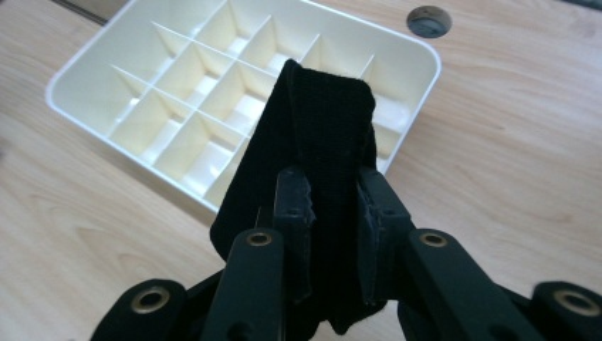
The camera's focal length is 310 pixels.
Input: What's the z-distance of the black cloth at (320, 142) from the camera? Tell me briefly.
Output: The depth is 96 millimetres.
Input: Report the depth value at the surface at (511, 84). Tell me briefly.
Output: I'd say 312 millimetres.
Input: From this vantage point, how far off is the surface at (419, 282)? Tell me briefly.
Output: It's about 62 millimetres away.
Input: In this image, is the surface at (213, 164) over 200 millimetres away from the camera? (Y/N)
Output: Y
